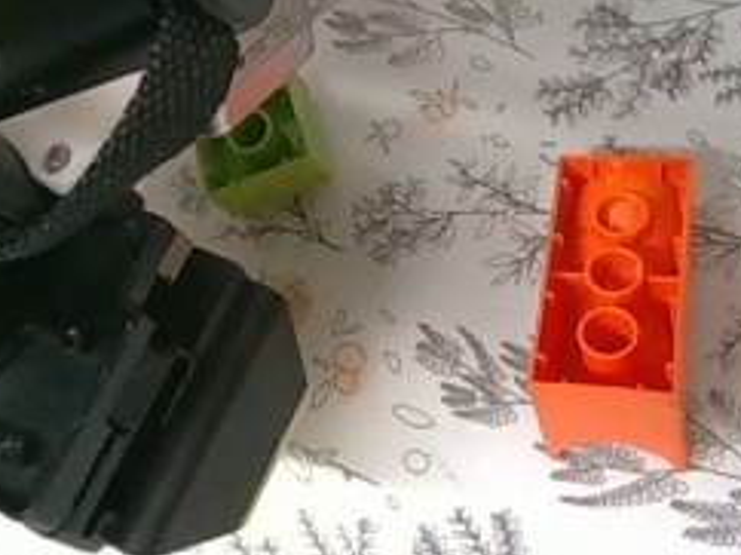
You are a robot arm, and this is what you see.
If a horizontal line sweeps down the photo from its top edge, which would it touch first, the orange lego at <607, 354> or the green lego at <267, 160>?
(a) the orange lego
(b) the green lego
(b)

Sweeping a sheet leftward across the whole view, which ends up covered first: the orange lego at <607, 354> or the green lego at <267, 160>?
(a) the green lego
(b) the orange lego
(b)

If the green lego at <267, 160> drifted to the right in the image, would it gain clearance from the orange lego at <607, 354>?
(a) yes
(b) no
(b)

After applying np.flipud to the image, which would appear higher, the green lego at <267, 160> or the orange lego at <607, 354>?
(a) the orange lego
(b) the green lego
(a)

